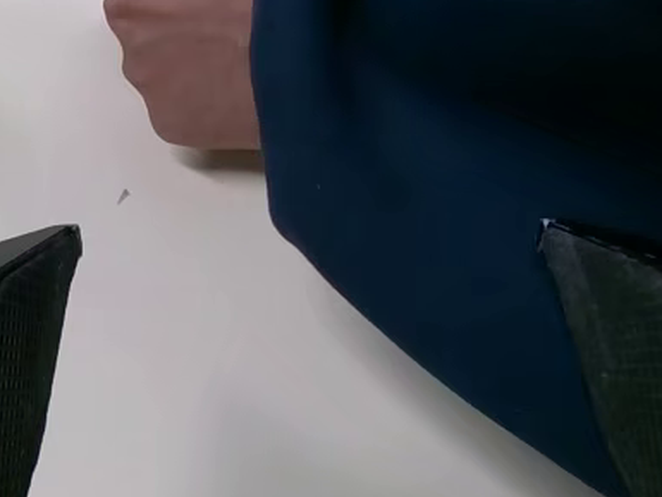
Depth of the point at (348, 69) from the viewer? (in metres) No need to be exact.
0.12 m

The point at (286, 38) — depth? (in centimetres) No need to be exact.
13 cm

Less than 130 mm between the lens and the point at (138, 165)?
no

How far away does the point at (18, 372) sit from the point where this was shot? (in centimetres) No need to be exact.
7 cm

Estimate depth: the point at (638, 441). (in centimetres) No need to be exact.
9 cm

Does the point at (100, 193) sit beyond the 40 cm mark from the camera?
no

